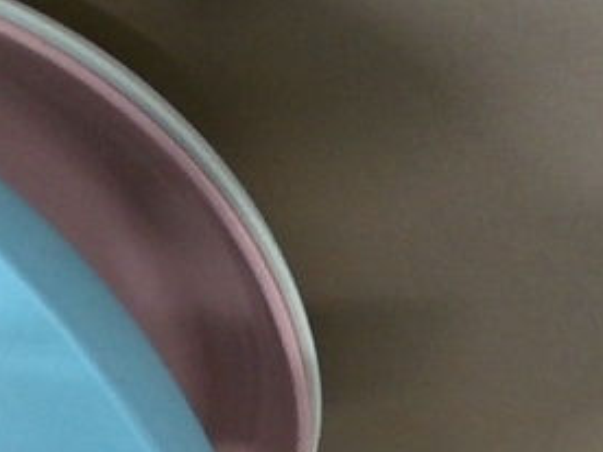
Question: If you measured straight from the flat round pink plate at pixel (167, 256) to the point at (455, 431) with a ruler, what would you get? In cm, please. Leave out the unit.
Answer: 9.7

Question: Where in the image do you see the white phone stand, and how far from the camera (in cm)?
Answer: No white phone stand in view.

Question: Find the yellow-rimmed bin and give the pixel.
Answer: Can't see any yellow-rimmed bin.

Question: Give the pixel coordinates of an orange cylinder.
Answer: Not in view.

